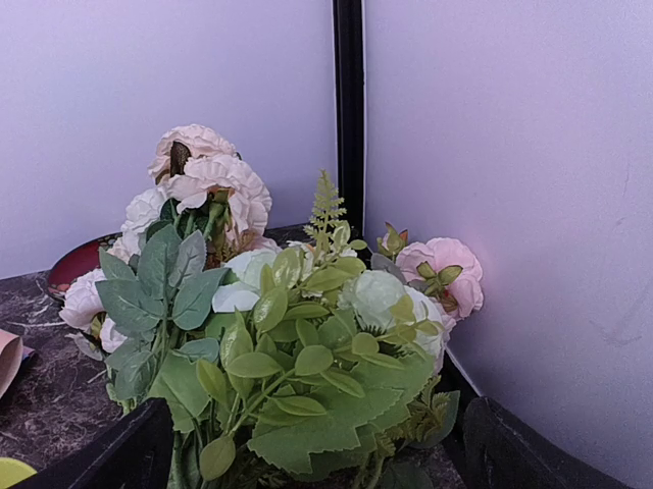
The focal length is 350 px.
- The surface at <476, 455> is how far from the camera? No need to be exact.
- The camera is 8 centimeters from the surface at <476, 455>.
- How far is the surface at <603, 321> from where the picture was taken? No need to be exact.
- About 15 centimeters.
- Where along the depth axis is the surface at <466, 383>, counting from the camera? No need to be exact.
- About 29 centimeters from the camera.
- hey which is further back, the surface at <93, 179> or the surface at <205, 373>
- I think the surface at <93, 179>.
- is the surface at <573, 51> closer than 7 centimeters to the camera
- No
